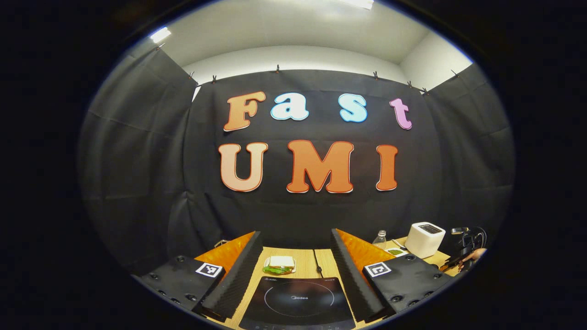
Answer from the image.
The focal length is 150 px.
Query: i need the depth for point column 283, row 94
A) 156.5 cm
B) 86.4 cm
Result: B
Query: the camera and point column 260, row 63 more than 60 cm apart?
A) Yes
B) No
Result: A
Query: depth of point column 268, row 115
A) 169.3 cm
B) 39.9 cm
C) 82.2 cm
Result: C
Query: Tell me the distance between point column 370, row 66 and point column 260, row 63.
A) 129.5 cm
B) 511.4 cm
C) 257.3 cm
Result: A
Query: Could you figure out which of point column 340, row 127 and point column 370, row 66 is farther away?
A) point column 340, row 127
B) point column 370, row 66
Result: B
